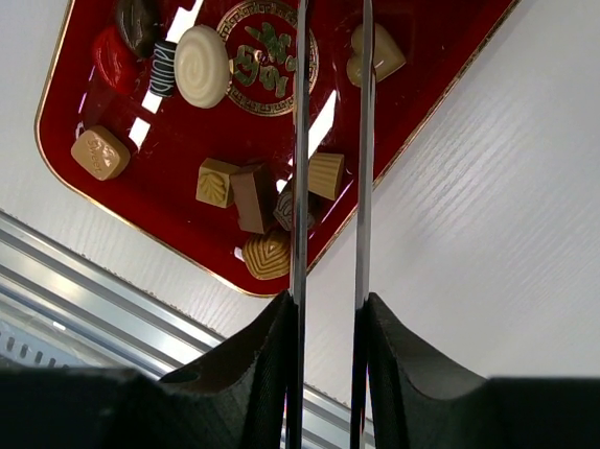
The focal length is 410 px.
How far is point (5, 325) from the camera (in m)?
0.310
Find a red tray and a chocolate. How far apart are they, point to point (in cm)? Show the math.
Red tray: at (440, 36), depth ≈ 19.2 cm
Chocolate: at (138, 16), depth ≈ 19.3 cm
Gap across the image ≈ 14.4 cm
Depth gap = 19.3 - 19.2 = 0.1 cm
Distance = √(gap across the image² + depth gap²) = √(14.4² + 0.1²) = 14.4 cm
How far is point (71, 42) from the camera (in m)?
0.197
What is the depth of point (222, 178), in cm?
22.1
